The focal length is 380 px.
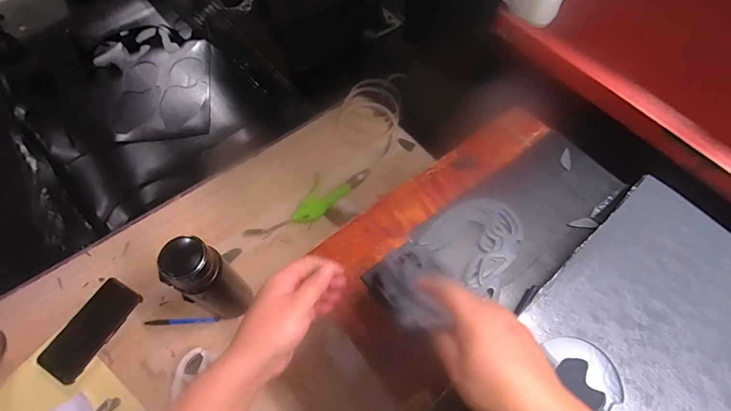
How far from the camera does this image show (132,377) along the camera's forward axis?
2.055 ft

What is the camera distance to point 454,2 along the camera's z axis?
27.98 inches

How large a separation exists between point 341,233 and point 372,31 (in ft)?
2.398

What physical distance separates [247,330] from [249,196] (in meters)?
0.518

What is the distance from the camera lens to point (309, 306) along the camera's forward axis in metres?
0.340

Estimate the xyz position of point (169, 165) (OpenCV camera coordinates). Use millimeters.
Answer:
(-504, -104, 973)

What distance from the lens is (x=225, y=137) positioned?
40.85 inches

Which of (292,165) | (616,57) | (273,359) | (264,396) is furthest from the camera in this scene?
(292,165)

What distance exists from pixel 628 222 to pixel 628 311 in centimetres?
10.0

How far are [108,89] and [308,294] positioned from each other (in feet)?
3.521

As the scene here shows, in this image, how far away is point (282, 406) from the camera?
23.90 inches

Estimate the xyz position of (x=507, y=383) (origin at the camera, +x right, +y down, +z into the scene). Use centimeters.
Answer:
(9.7, 12.1, 25.8)

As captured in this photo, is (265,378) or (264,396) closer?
(265,378)

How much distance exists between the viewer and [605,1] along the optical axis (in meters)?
0.496

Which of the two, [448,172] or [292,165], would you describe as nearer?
[448,172]

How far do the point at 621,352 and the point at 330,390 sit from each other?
0.439 meters

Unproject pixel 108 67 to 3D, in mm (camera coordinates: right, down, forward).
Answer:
(-758, -406, 1112)

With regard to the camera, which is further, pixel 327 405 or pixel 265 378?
pixel 327 405

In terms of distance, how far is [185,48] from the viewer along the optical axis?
1.191 metres

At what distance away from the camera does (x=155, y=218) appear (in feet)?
2.501

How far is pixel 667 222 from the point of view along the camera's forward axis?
0.425 m

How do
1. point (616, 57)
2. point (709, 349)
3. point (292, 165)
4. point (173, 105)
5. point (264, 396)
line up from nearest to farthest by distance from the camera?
point (709, 349)
point (616, 57)
point (264, 396)
point (292, 165)
point (173, 105)

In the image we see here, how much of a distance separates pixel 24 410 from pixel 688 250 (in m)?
0.969
